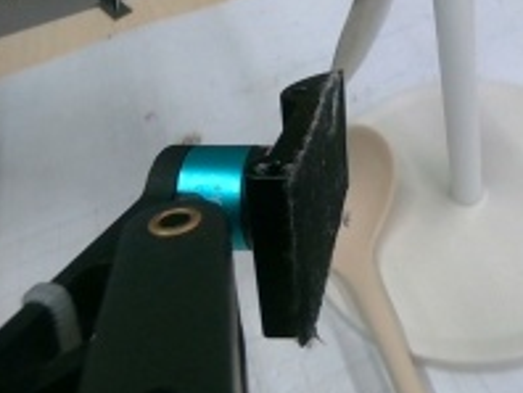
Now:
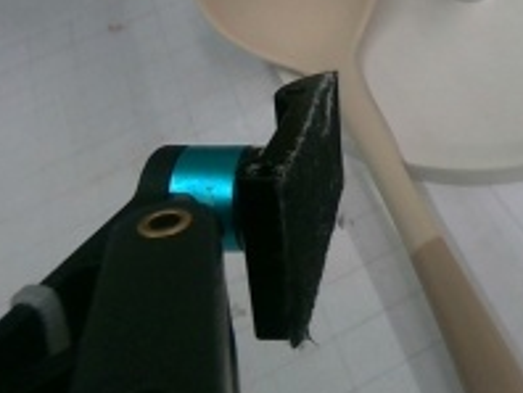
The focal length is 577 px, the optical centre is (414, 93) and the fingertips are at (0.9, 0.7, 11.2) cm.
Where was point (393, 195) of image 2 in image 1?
[399, 378]
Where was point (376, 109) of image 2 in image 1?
[388, 301]
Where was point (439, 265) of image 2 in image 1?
out of view
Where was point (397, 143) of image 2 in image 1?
[405, 333]
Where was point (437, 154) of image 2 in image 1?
[437, 346]
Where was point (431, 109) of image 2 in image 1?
[433, 303]
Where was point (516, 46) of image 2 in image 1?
[503, 248]
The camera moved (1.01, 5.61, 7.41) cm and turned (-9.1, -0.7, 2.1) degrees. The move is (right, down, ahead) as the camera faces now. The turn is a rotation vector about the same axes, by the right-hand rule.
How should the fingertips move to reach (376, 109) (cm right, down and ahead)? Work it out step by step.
Match in image 1: (388, 301)
Lens distortion: small
With the camera's turn undone = (388, 301) rotated by (9.1, 0.7, -2.1) degrees = (402, 203)
Shift in y = 203 − 109 = 94 px
Pixels from centre = 203 − 93 = 110 px
Depth = (focal length × move down − pixels from centre × move ahead) / shift = (577 × 5.61 − 110 × 7.41) / 94 = (3236.97 − 815.1) / 94 = 2421.87 / 94 = 25.8 cm
Right of the camera = (x − centre x) × depth / focal length = (376 − 414) × 25.8 / 577 = -1.7 cm
Down from the camera = (y − centre y) × depth / focal length = (109 − 93) × 25.8 / 577 = 0.7 cm
Offset = (right, down, depth) − fingertips = (-1.7, 0.7, 25.8) − (0.9, 0.7, 11.2) = (-2.6, 0.0, 14.6) cm
If I closed now, would that point be between the fingertips? no
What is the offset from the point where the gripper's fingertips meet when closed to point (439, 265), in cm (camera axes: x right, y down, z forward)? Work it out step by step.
Match in image 1: out of view, so can't triangulate
Depth ≈ 19.6 cm
Right of the camera = (x − centre x) × depth / focal length = (439 − 414) × 19.6 / 577 = 0.8 cm
Down from the camera = (y − centre y) × depth / focal length = (265 − 93) × 19.6 / 577 = 5.8 cm
Offset = (right, down, depth) − fingertips = (0.8, 5.8, 19.6) − (0.9, 0.7, 11.2) = (-0.1, 5.1, 8.4) cm
If I closed now, would that point be between the fingertips? no
